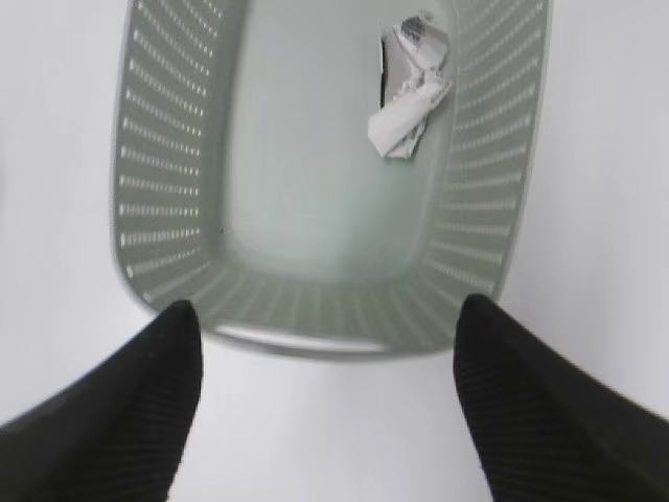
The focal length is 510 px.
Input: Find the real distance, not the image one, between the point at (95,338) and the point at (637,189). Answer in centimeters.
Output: Approx. 29.8 centimeters.
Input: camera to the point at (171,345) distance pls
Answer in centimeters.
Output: Approx. 10.0 centimeters.
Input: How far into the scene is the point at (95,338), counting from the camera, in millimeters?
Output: Approx. 272 millimeters.
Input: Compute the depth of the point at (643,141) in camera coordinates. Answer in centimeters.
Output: Approx. 27.5 centimeters.
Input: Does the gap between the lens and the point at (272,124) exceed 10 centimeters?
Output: Yes.
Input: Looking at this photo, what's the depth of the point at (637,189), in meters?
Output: Approx. 0.276 meters.
